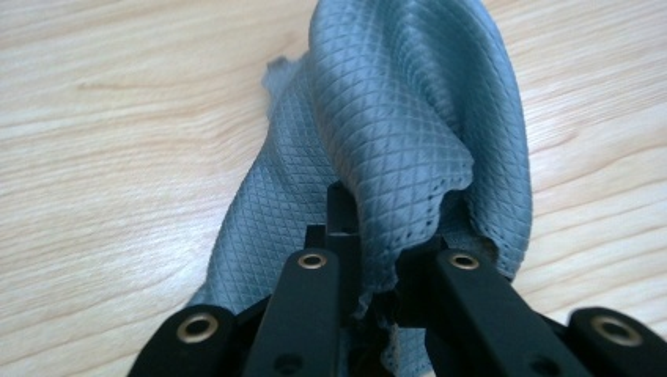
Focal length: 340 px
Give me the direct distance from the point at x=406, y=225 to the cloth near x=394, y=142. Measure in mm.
19 mm

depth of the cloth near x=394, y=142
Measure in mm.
80 mm

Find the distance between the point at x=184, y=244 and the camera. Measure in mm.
117 mm

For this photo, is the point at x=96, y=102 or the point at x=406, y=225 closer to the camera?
The point at x=406, y=225

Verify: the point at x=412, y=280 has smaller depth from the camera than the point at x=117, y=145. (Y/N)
Y

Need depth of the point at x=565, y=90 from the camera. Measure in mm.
145 mm

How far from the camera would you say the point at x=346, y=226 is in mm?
83 mm

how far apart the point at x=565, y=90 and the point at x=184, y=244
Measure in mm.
165 mm

